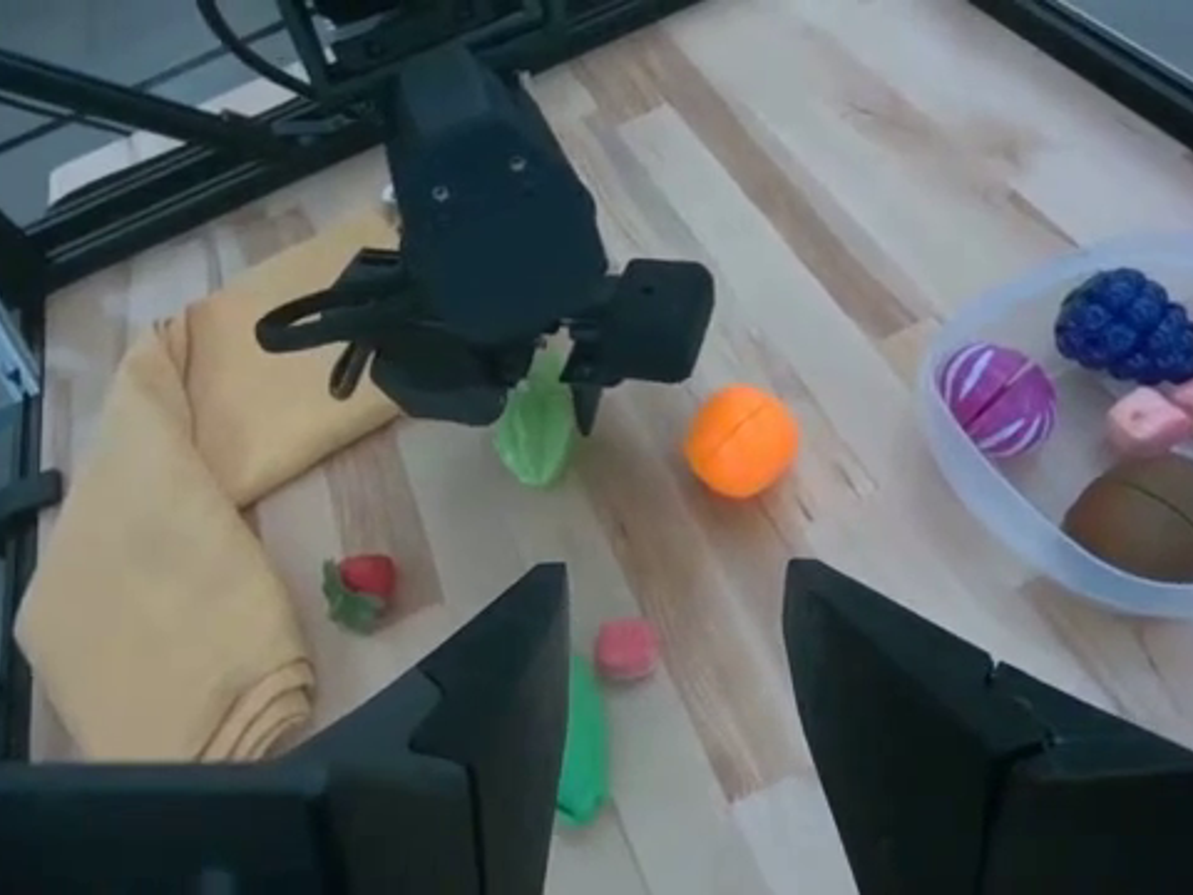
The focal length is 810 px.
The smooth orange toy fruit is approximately 51 mm in width.
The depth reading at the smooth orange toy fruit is 374 mm.
